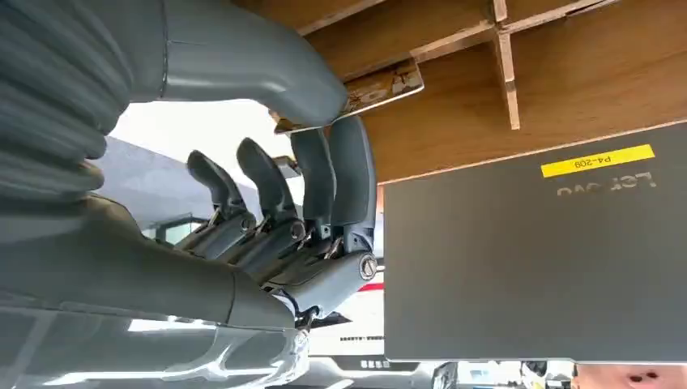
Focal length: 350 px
camera distance: pixel (598, 110) less than pixel (534, 175)? yes
If I'm looking through this camera, how far away is the card at (381, 87)? Answer in a sentence. In camera coordinates, the card at (381, 87) has a depth of 13.8 cm.
how far is it pixel (567, 355) to the card at (381, 87)
Answer in a sentence. distance from pixel (567, 355) to the card at (381, 87) is roughly 21.4 cm
Could you estimate how far pixel (510, 63) is from the camera? Answer in a sentence. The range from the camera to pixel (510, 63) is 13.2 cm.
